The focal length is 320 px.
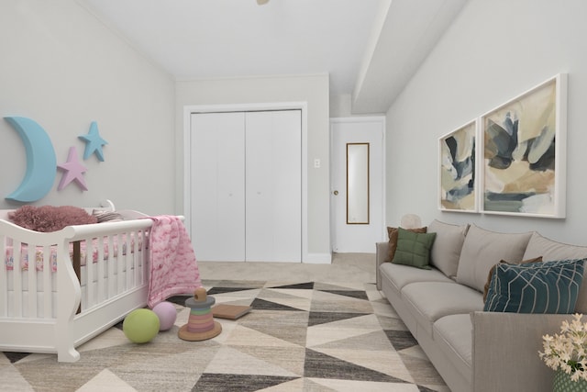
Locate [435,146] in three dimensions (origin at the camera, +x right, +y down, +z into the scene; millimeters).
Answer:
(1291, -451, 2957)

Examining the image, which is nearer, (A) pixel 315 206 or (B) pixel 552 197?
(B) pixel 552 197

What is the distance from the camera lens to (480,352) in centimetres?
101

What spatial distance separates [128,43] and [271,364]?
3.44m

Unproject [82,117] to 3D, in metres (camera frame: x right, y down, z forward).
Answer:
(-1.81, -0.67, 2.78)

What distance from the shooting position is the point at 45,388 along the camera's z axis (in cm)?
144

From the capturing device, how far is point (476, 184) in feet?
7.09

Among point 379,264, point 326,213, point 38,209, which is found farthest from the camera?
point 326,213

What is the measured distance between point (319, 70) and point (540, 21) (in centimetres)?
290

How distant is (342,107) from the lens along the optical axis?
505cm

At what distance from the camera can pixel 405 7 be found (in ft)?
7.51

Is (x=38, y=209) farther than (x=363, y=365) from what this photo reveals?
Yes

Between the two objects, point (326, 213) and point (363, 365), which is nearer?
point (363, 365)

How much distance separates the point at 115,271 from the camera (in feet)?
7.23

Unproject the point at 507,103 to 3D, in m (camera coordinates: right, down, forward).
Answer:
(1.18, -0.51, 1.78)

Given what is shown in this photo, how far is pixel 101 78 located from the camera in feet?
9.90

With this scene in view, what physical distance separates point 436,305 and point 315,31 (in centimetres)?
280

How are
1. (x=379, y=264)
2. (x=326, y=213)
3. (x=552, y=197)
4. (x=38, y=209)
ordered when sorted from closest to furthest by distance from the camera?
1. (x=552, y=197)
2. (x=38, y=209)
3. (x=379, y=264)
4. (x=326, y=213)

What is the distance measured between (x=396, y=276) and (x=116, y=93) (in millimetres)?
3100

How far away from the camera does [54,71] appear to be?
250 centimetres

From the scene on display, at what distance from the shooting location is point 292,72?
429 centimetres

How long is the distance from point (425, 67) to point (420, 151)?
0.81 m

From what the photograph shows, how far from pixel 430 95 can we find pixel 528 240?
1.92m
